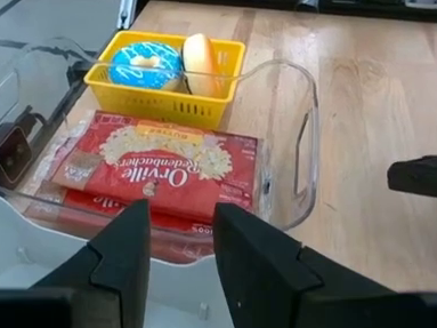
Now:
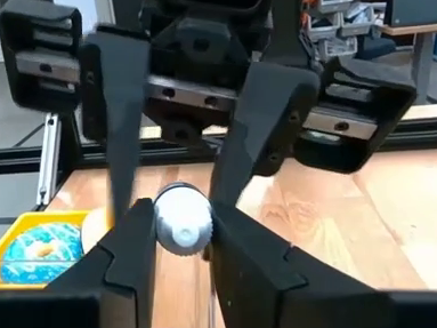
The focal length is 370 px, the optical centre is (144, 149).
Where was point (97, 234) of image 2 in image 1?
[198, 55]
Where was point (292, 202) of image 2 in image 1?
[364, 60]
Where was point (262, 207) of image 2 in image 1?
[334, 59]
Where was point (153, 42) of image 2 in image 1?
moved
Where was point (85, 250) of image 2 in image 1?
[186, 67]
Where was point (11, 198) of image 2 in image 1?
[52, 27]
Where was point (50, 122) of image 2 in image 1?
out of view
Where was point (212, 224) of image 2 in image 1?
moved
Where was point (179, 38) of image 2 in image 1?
out of view
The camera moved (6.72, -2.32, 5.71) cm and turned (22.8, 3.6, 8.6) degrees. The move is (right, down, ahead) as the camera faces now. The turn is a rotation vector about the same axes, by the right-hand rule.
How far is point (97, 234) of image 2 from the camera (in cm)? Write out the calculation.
Match in image 1: (198, 55)
Lens distortion: small
Corrected for the turn = (198, 55) rotated by (-22.8, -3.6, -8.6) degrees = (170, 199)
Parallax in x = 170 - 97 = 73 px
Pixels from centre = 170 - 144 = 26 px
Depth = (focal length · move right - pixels from centre · move ahead) / parallax = (370 · 6.72 - 26 · 5.71) / 73 = (2486.4 - 148.46) / 73 = 2337.94 / 73 = 32.0 cm
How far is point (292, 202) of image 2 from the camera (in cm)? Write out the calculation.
Match in image 1: (364, 60)
Lens distortion: small
Corrected for the turn = (364, 60) rotated by (-22.8, -3.6, -8.6) degrees = (324, 181)
Parallax in x = 324 - 292 = 32 px
Pixels from centre = 324 - 144 = 180 px
Depth = (focal length · move right - pixels from centre · move ahead) / parallax = (370 · 6.72 - 180 · 5.71) / 32 = (2486.4 - 1027.8) / 32 = 1458.6 / 32 = 45.6 cm
